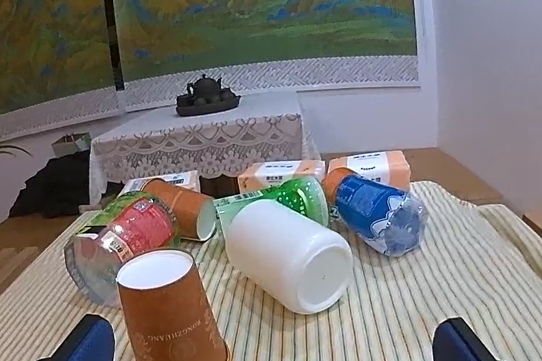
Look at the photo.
**If the white plastic cup @ 302,263's image x-coordinate (increasing rightward) were mistakenly reported using the brown cup @ 178,347's, would the value be too large or too small?
A) too large B) too small**
B

**The arm sets a ruler down so it separates the brown cup @ 178,347 from the white plastic cup @ 302,263. Which side of the ruler is the white plastic cup @ 302,263 on in the image, left or right?
A) right B) left**
A

